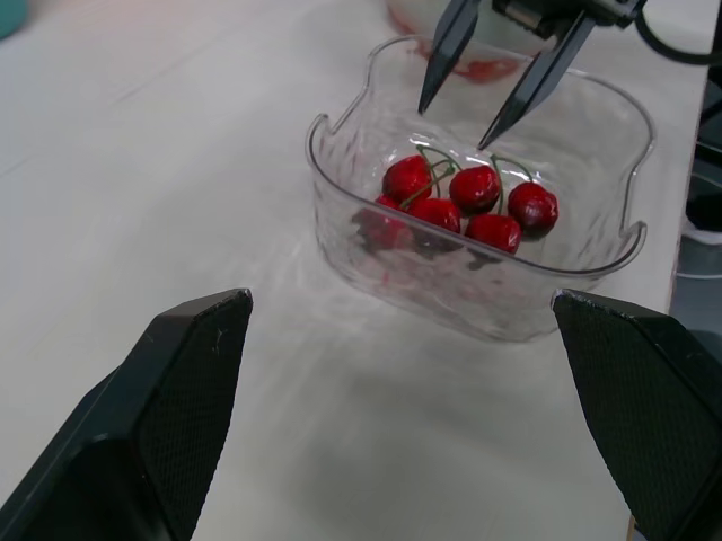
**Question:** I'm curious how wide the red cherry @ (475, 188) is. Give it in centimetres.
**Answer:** Something like 2.9 cm.

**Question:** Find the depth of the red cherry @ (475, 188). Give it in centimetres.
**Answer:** Looks like 25.4 cm.

